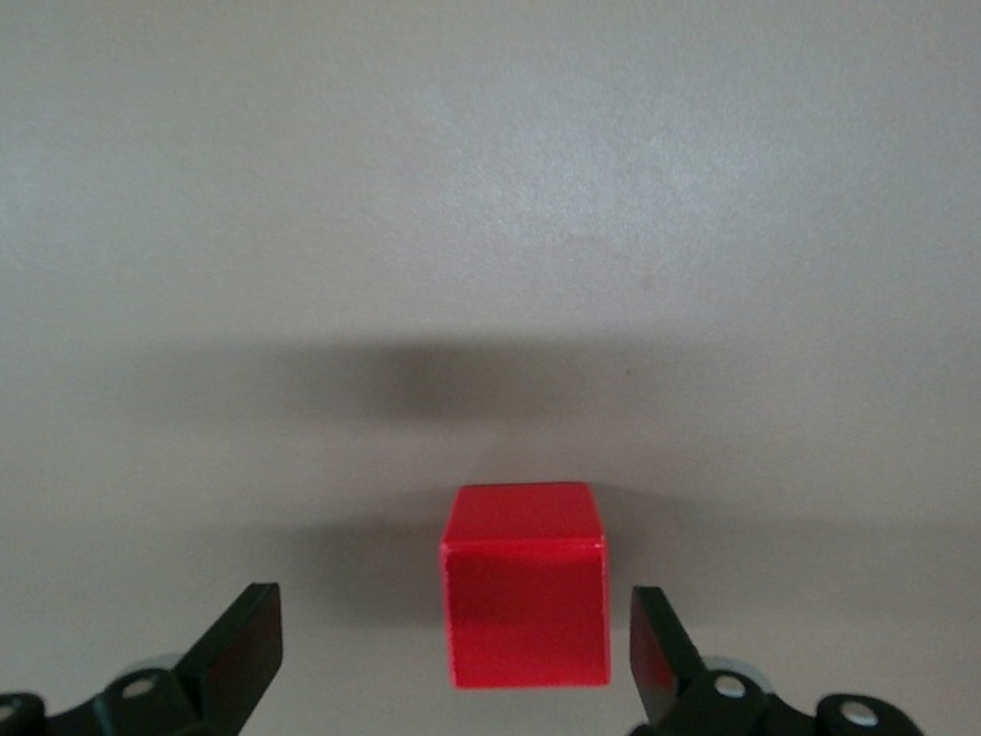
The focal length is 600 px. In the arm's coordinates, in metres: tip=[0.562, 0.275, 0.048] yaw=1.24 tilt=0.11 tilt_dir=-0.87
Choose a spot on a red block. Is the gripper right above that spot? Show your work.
Red block: pixel (526, 597)
Where the gripper would land: (459, 591)
Offset right in the image ≈ 0.019 m
Offset up in the image ≈ -0.002 m
Image right, in the arm's axes = (cos(yaw), sin(yaw)) = (cos(1.24), sin(1.24)) = (0.325, 0.946)
Image up, in the arm's axes = (-sin(yaw), cos(yaw)) = (-0.946, 0.325)
Move = offset right * image right + offset up * image up = 0.019 * (0.325, 0.946) + (-0.002) * (-0.946, 0.325) = (0.008, 0.017) m
New position = tip + move = (0.562, 0.275) + (0.008, 0.017) = (0.570, 0.292) m
Distance to move = sqrt(0.008^2 + 0.017^2) = 0.019 m
Lined up (within 0.02 m)? 0.019 < 0.02, so yes
